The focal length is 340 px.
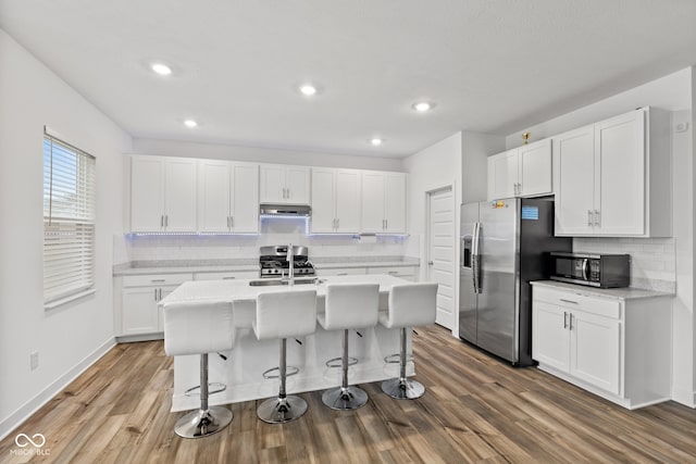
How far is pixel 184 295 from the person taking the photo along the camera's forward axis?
2678 millimetres

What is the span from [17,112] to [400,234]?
4764mm

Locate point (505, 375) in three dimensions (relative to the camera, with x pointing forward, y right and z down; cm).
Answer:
(334, 156, 142)

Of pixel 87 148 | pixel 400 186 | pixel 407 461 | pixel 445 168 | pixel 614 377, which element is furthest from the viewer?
pixel 400 186

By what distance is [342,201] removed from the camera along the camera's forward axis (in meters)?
5.45

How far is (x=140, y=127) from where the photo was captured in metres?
4.38

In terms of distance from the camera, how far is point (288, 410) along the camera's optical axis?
2586 mm

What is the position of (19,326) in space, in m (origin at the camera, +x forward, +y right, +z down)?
(2.43, -2.37, 0.68)

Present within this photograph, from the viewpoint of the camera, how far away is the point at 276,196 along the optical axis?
5.10 metres

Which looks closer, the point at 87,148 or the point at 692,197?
the point at 692,197

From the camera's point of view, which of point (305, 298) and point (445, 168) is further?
point (445, 168)

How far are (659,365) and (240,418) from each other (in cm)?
342

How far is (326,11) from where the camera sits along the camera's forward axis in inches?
81.3

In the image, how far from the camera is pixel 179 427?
2.38 m

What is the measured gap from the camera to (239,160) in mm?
5273

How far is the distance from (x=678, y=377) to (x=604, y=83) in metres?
2.59

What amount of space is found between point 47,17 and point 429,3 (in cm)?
239

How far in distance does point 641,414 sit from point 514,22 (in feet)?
9.98

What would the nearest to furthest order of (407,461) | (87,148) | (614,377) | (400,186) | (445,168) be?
(407,461), (614,377), (87,148), (445,168), (400,186)

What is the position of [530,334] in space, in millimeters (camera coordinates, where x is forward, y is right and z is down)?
(3561, 1924, 1080)

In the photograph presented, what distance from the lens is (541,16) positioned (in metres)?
2.10

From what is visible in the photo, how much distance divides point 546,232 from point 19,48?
4.82 meters

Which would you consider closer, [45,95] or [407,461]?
[407,461]
